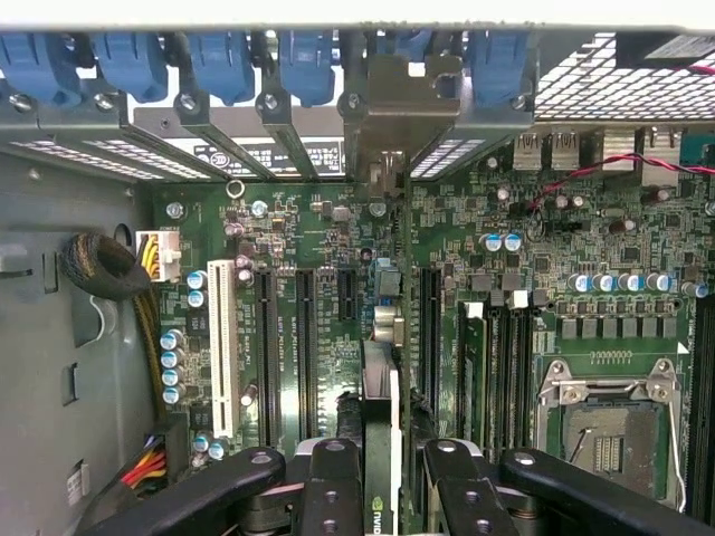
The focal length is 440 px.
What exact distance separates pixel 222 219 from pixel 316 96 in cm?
13.0

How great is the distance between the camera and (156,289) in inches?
8.60

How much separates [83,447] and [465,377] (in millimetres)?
172

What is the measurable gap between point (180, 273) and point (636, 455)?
0.833 feet

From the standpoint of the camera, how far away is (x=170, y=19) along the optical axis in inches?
2.66

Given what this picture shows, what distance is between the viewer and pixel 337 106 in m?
0.11

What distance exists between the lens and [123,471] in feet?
0.60

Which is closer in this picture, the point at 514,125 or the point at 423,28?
the point at 423,28

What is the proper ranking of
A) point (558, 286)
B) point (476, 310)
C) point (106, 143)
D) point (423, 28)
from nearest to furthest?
point (423, 28)
point (106, 143)
point (476, 310)
point (558, 286)

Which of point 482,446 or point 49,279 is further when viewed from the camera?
point 482,446

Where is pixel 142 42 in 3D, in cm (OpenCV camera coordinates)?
(-4.6, -4.9, 9.3)

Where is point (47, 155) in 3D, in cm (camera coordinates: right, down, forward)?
(-9.9, -3.7, 13.9)

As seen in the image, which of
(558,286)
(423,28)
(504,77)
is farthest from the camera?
(558,286)

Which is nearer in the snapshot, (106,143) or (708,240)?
(106,143)

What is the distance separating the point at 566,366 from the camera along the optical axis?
0.23m

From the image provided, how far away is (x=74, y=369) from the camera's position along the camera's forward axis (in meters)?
0.17

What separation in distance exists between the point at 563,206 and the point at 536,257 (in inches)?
1.13

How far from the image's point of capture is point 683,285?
0.735 ft

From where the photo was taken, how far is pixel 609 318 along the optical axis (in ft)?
0.72

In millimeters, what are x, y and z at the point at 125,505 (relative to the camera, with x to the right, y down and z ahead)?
(-93, 93, 174)

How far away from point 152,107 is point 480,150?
9.6 centimetres

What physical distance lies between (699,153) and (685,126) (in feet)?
0.13

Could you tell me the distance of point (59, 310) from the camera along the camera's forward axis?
158 mm
